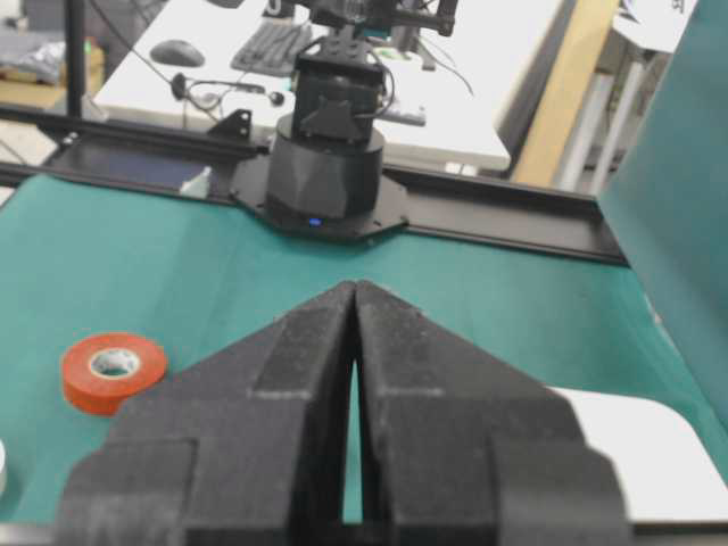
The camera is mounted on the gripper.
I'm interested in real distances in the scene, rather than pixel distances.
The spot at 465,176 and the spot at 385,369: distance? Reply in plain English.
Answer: The distance is about 34.7 inches.
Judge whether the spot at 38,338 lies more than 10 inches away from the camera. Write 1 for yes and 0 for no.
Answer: 1
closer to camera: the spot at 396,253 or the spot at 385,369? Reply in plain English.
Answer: The nearer one is the spot at 385,369.
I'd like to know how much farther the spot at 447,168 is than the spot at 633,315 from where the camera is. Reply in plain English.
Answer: Roughly 19.1 inches farther from the camera.
